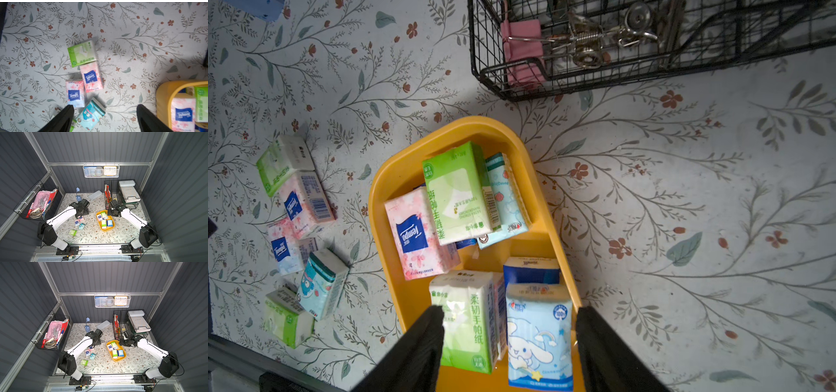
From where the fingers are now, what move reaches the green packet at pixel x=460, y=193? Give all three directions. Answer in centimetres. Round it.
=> Left by 5 cm, up by 0 cm, forward by 10 cm
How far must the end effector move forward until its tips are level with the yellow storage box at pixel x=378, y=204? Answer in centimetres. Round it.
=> 13 cm
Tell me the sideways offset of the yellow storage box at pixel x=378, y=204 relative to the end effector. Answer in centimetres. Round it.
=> Left by 13 cm
